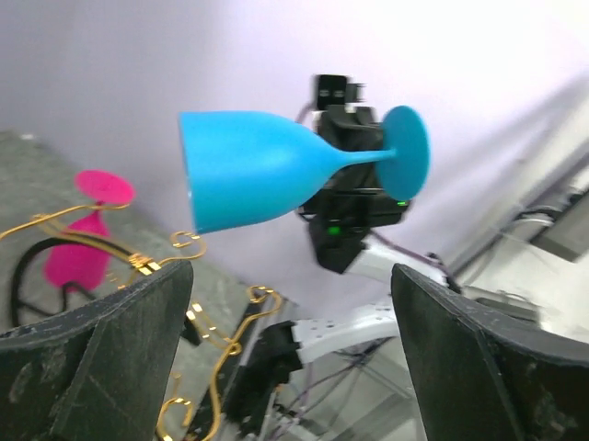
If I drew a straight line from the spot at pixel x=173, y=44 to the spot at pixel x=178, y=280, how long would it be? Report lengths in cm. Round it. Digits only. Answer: 80
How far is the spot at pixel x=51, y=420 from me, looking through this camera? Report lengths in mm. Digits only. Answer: 64
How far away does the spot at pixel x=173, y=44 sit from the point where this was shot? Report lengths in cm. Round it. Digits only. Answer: 78
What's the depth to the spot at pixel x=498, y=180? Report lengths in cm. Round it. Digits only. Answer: 78
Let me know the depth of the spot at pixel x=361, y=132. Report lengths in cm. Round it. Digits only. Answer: 34
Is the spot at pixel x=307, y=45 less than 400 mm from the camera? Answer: No.
